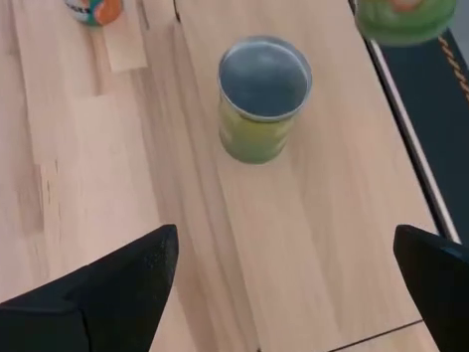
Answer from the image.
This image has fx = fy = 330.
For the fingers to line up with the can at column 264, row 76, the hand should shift 0.3 inches to the left.
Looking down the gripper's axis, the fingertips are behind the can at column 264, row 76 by 5.9 inches.
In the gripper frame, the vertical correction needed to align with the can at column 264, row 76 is 1.8 inches up.
